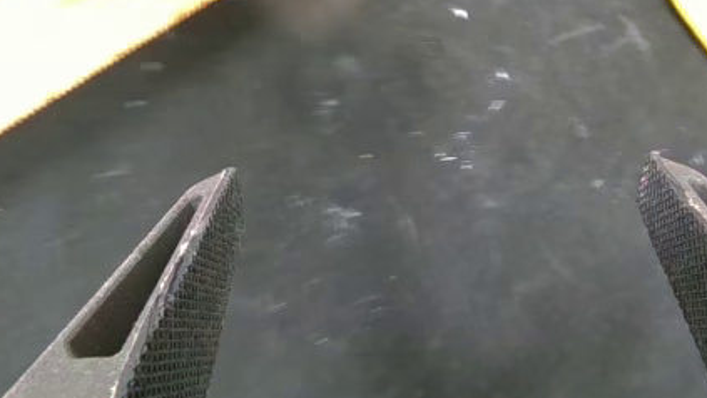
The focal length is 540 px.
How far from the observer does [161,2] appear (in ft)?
0.768

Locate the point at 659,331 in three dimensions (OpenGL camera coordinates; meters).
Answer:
(0.156, -0.068, -0.262)

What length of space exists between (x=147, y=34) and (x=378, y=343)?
0.171 m

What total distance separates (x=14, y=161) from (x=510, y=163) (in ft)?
0.721

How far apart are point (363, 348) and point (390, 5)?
163mm

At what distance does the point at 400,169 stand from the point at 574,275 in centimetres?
10.1

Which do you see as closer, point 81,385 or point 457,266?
point 81,385

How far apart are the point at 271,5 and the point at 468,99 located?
0.339 ft

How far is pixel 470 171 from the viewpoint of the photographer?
0.847ft

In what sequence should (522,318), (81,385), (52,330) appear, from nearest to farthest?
(81,385) → (52,330) → (522,318)

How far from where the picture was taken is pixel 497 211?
0.258 meters

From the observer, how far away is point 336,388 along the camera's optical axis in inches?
9.52

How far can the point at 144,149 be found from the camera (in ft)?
0.794

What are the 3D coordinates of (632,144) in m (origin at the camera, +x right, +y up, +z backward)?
(0.146, 0.028, -0.270)

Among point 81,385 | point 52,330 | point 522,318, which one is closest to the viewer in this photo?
point 81,385

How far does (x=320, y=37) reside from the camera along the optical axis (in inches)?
10.08

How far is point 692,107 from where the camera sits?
277 millimetres

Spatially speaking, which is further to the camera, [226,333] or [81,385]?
[226,333]

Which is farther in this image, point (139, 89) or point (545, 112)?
point (545, 112)

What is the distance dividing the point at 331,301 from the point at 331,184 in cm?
5.3

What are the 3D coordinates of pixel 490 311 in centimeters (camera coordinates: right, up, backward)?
(6.6, -5.4, -25.2)

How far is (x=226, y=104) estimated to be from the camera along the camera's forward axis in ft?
0.814

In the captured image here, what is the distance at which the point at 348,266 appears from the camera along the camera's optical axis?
0.248m
